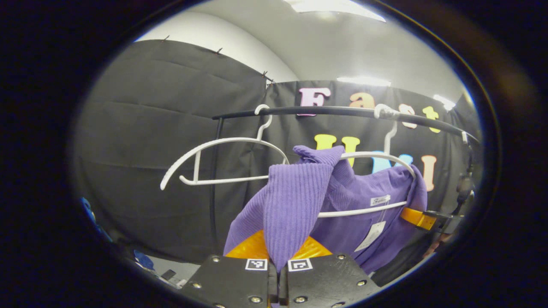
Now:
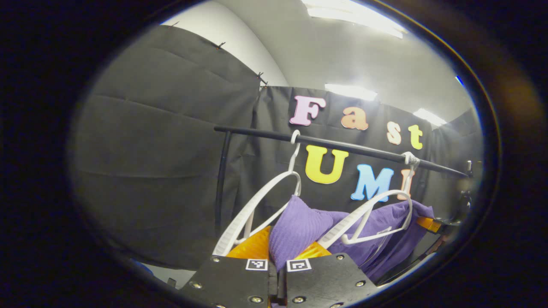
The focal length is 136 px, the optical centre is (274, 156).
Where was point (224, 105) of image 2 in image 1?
[231, 103]
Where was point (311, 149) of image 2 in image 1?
[320, 139]
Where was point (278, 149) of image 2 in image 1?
[286, 143]
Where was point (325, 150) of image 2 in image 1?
[334, 139]
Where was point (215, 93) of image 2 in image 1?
[221, 94]
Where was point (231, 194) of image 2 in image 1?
[241, 188]
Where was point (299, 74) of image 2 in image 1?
[309, 71]
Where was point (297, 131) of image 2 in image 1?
[263, 105]
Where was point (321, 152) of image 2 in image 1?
[330, 140]
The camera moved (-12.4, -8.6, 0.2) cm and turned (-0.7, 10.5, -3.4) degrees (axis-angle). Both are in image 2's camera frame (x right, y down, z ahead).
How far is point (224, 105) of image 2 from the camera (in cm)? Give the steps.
Same point in image 1: (231, 103)
Lens distortion: too large to triangulate
Depth by eye: about 92.6 cm
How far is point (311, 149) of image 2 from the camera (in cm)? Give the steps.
Same point in image 1: (320, 139)
Lens distortion: small
Without the rotation = (320, 139) rotated by (0.7, -10.5, 3.4) degrees = (295, 140)
Shift in x = 295 - 311 = -16 px
Pixels from centre = 295 - 274 = 21 px
Depth = (focal length * move right - pixels from centre * move ahead) / shift = (136 * (-12.4) - 21 * 0.2) / (-16) = (-1686.4 - 4.2) / (-16) = -1690.6 / (-16) = 105.7 cm
